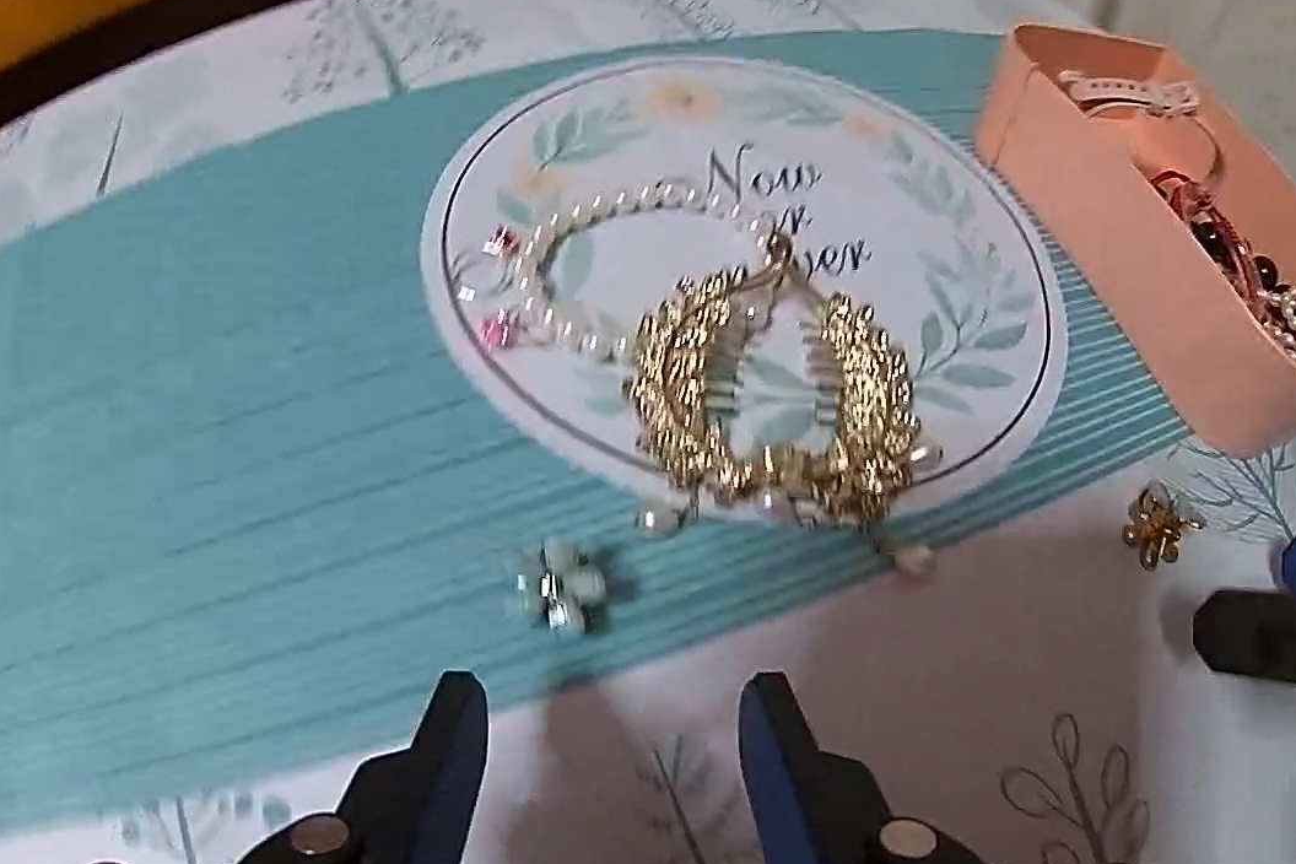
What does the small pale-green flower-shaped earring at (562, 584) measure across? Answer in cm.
2.0 cm.
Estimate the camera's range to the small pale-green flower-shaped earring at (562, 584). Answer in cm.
16.4 cm.
